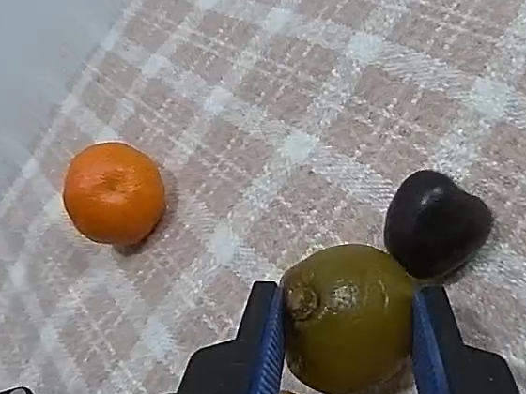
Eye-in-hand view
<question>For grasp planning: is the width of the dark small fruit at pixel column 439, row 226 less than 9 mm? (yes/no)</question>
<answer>no</answer>
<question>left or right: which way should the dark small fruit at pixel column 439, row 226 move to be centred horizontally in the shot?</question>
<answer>left</answer>
